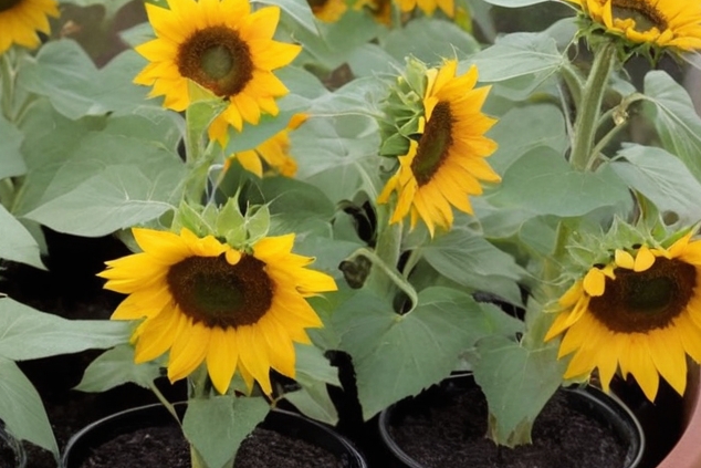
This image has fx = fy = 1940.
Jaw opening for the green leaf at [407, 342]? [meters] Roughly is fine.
about 0.08 meters

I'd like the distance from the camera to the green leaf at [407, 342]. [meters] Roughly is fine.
about 1.15 meters

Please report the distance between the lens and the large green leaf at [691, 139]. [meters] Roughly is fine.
about 1.08 meters

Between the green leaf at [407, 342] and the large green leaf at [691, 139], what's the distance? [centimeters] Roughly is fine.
about 20 centimeters

